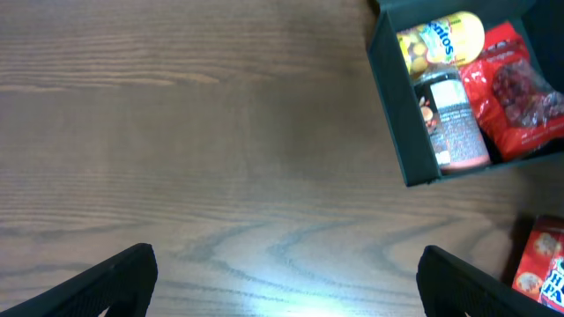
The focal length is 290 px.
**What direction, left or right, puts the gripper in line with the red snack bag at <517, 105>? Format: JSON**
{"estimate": "right"}

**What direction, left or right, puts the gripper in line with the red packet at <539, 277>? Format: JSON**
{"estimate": "right"}

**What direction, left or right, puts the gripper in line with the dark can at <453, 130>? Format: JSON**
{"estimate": "right"}

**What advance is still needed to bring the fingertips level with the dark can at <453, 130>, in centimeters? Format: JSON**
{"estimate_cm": 18.4}

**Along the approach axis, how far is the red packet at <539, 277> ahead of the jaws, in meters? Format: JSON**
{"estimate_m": 0.126}

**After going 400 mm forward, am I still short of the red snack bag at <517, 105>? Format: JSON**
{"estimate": false}

